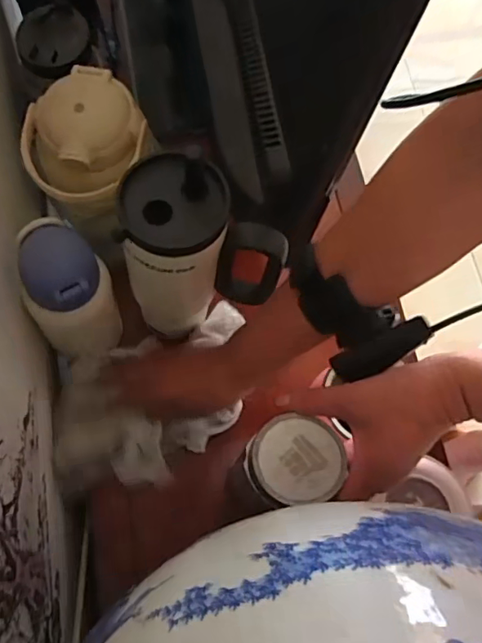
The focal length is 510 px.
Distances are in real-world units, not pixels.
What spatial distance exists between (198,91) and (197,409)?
53.2 cm

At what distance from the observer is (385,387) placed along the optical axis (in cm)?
34.1

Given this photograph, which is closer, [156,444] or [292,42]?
[156,444]

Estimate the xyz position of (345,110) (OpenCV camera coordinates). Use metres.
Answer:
(0.106, -0.221, 0.582)

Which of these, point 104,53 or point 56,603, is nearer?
point 56,603

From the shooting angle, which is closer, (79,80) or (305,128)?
(79,80)

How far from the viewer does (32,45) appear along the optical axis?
1.618 feet

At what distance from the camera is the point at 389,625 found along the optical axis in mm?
164

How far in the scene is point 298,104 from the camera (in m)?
0.58

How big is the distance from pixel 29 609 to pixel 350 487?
24.5 centimetres

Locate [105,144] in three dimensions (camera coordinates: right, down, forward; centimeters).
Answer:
(-11.2, -14.4, 41.8)

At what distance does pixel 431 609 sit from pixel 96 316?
16.02 inches

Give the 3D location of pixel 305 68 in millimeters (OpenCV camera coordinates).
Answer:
(63, -264, 576)

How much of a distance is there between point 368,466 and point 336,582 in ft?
0.55

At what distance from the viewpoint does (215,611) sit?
17.9cm

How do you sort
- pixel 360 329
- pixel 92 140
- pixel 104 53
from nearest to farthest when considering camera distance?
1. pixel 360 329
2. pixel 92 140
3. pixel 104 53

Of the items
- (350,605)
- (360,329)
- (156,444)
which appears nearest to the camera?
(350,605)

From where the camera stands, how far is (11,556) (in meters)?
0.32

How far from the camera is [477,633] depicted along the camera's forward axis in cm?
16.3

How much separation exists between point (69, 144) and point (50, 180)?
0.05 metres

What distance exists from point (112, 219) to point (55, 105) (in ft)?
0.39

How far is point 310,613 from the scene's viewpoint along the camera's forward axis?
6.67 inches

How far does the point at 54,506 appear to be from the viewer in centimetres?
44.9
